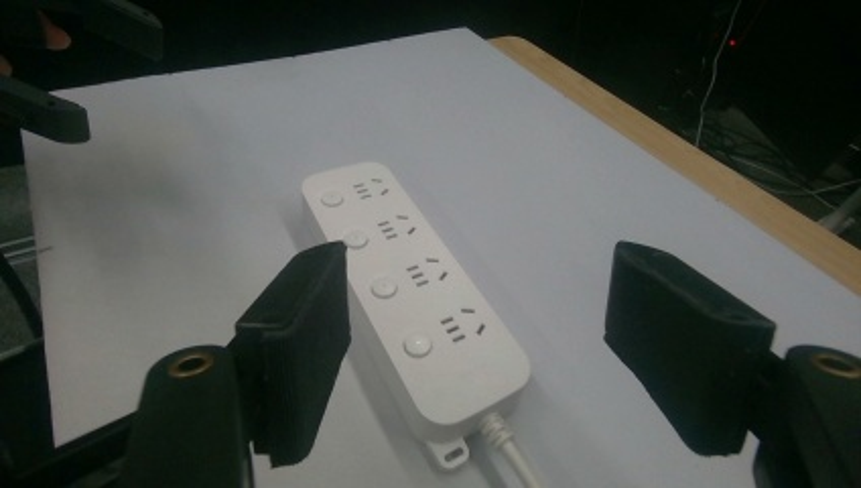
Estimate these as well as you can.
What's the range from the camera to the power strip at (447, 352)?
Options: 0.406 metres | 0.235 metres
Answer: 0.235 metres
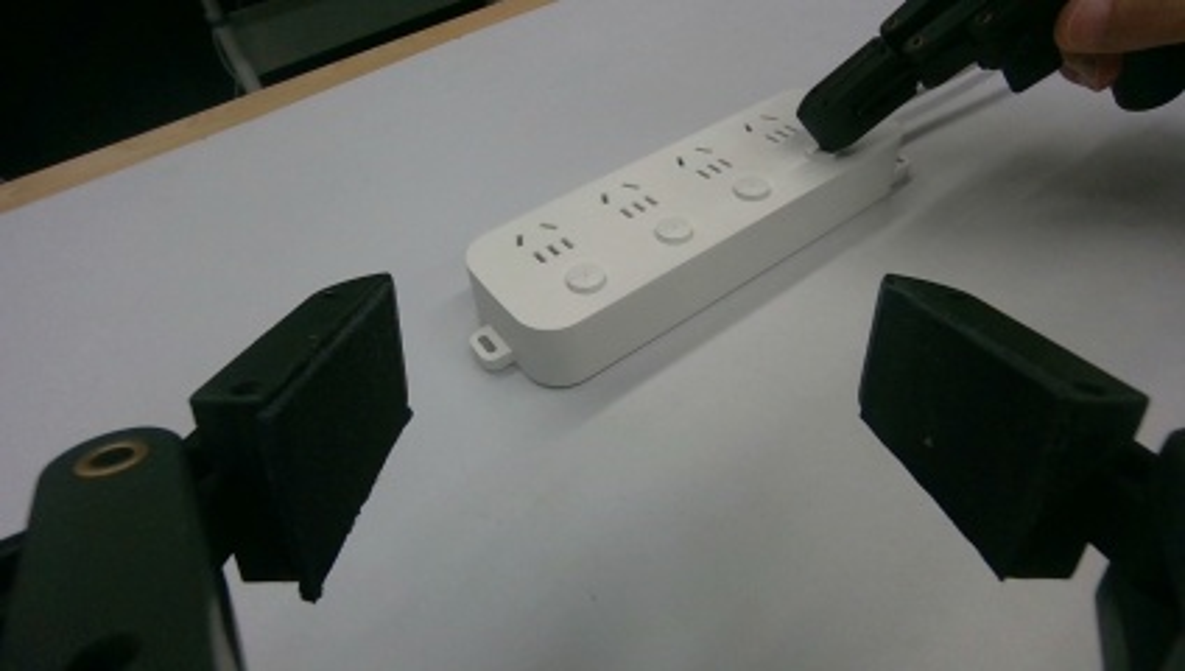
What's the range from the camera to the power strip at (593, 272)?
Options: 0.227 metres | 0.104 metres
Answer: 0.227 metres
